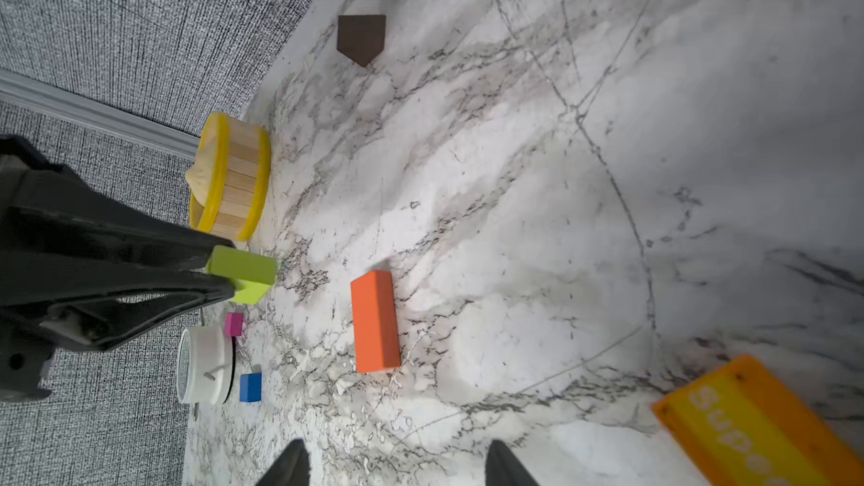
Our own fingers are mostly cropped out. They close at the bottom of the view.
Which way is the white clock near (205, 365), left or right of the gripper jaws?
Left
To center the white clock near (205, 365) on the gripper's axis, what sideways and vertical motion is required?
25.8 centimetres to the left; 21.2 centimetres down
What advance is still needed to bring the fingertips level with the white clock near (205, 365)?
28.2 centimetres
